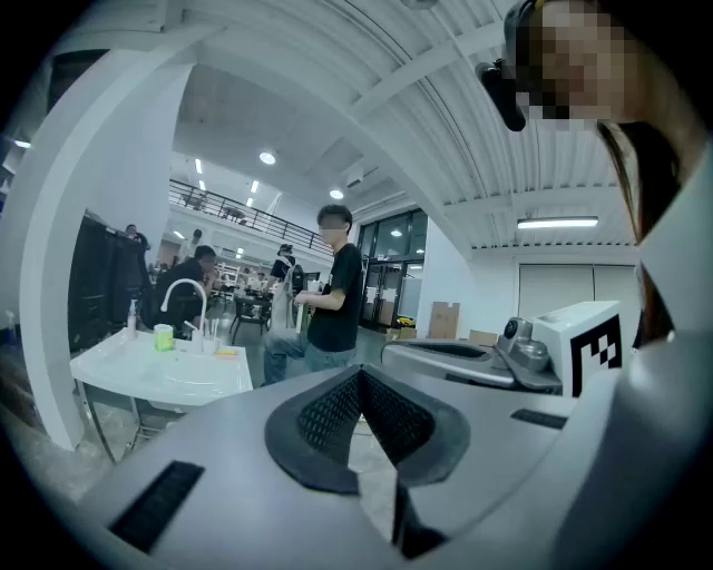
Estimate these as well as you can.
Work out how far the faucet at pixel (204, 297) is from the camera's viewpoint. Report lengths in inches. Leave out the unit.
25.6
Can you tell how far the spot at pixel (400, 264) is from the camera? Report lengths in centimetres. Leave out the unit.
553.2
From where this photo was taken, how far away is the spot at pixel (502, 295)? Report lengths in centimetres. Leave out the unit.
302.3
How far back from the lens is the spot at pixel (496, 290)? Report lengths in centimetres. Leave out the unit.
314.1
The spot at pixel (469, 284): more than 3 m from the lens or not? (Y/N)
Y
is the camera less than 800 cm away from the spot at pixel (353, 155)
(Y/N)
Y
